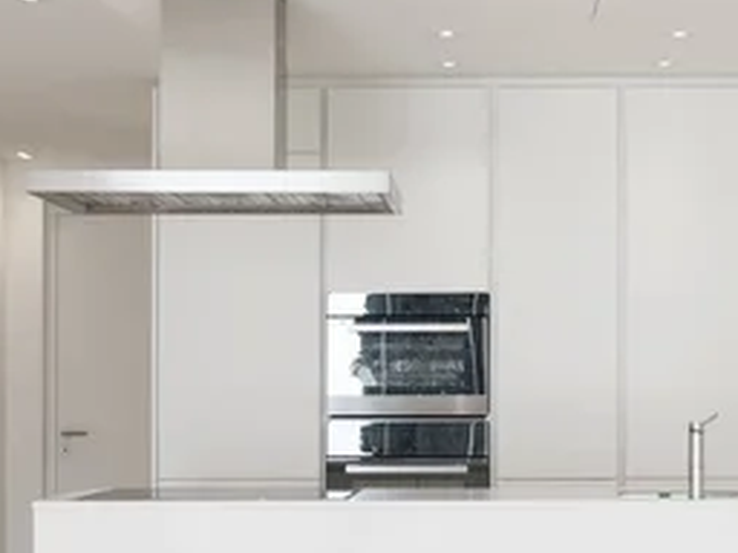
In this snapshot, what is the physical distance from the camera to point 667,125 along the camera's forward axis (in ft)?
18.9

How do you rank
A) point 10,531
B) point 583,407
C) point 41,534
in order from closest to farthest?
point 41,534 → point 583,407 → point 10,531

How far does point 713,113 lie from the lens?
5738 millimetres

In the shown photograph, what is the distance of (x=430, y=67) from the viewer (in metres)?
5.64

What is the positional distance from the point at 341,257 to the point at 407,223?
0.89 feet

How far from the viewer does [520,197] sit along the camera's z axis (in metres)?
5.78

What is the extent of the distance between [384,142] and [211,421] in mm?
1187

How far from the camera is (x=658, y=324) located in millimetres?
5701

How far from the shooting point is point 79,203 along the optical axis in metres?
4.93

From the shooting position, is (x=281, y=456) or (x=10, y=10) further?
(x=281, y=456)

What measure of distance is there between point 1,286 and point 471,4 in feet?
12.8

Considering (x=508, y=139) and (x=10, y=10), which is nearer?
(x=10, y=10)

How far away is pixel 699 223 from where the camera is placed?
18.7ft

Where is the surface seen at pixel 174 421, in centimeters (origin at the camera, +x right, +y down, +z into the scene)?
(-70, 53, 579)

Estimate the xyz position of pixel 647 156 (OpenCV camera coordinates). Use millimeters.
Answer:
(1008, -435, 5747)

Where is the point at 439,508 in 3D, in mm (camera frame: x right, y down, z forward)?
(184, 607, 4138)

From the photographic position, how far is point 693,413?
5663mm

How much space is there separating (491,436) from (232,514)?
1737 mm

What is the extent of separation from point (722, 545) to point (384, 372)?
1.95m

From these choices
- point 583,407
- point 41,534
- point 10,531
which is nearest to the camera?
point 41,534

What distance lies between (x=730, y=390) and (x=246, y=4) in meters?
2.27

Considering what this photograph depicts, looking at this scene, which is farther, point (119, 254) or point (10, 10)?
point (119, 254)

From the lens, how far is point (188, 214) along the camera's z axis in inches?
217
